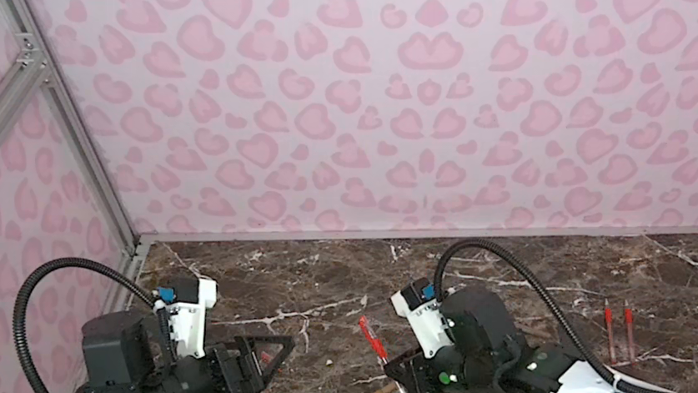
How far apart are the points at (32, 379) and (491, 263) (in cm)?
81.3
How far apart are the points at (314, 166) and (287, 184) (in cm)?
6.8
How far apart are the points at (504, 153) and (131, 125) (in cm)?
65.8
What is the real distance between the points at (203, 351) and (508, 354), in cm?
33.1
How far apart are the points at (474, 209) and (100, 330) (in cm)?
79.5
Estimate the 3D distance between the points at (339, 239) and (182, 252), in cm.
30.6
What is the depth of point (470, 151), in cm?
112.2
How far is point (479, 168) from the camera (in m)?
1.15
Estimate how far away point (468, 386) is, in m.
0.72
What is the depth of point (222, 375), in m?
0.67
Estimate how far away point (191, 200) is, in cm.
120.9
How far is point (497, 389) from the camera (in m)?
0.65
